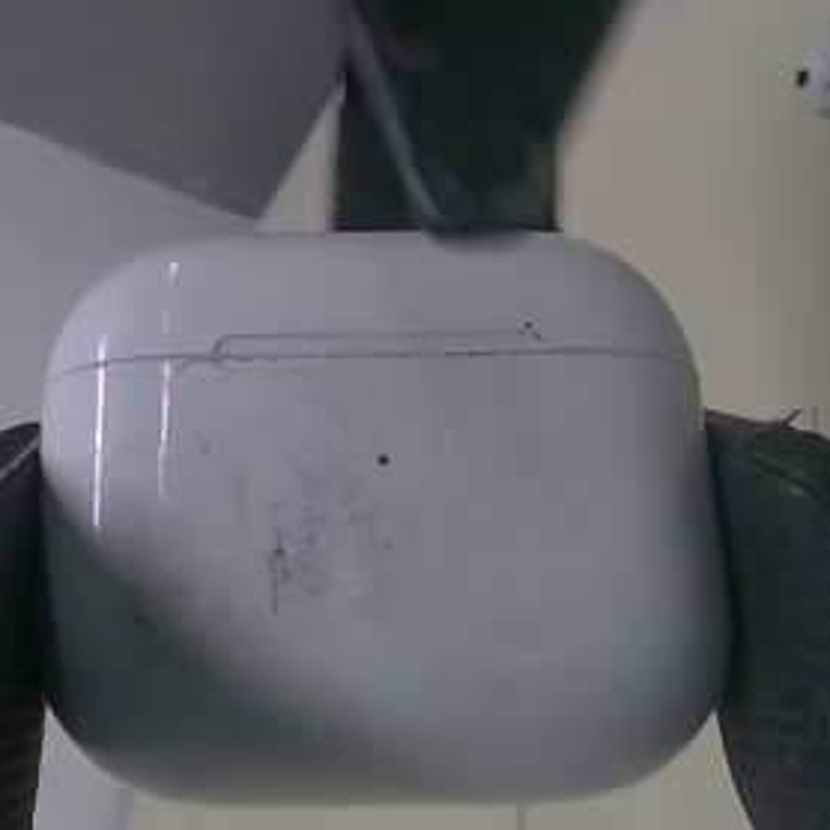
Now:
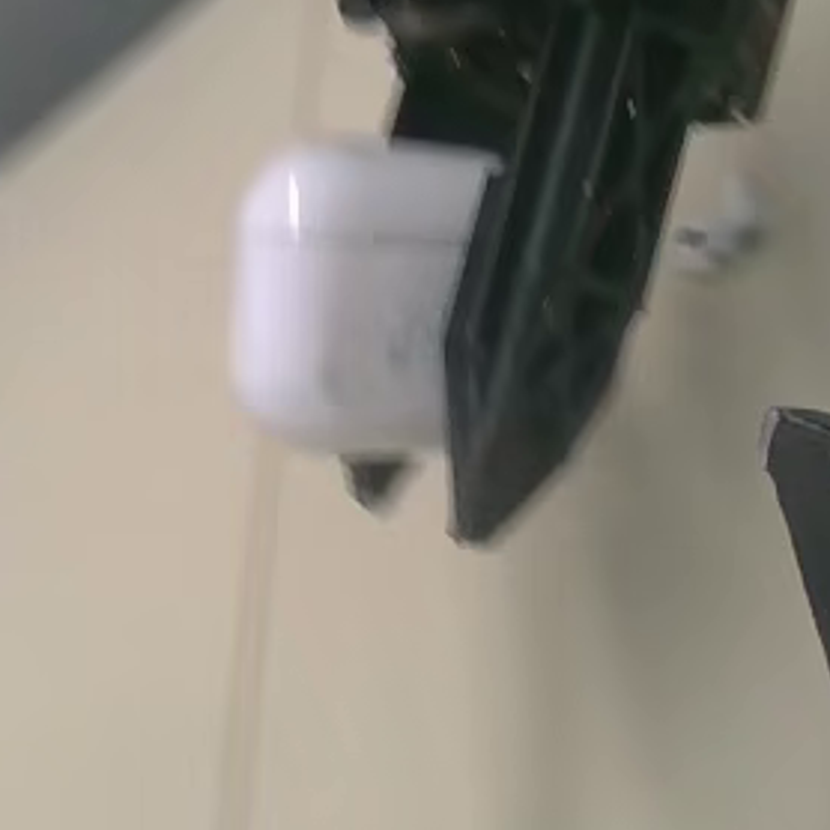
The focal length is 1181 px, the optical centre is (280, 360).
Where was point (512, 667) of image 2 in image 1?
hidden
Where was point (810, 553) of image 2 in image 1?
on the gripper
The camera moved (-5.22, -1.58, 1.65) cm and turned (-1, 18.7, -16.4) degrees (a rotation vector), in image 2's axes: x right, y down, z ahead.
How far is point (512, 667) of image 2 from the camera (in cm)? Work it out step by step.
In image 1: hidden, so can't triangulate
Estimated depth ≈ 25.8 cm
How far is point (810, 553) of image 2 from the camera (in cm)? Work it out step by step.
In image 1: it moves with the camera, so can't triangulate
Estimated depth ≈ 9.4 cm
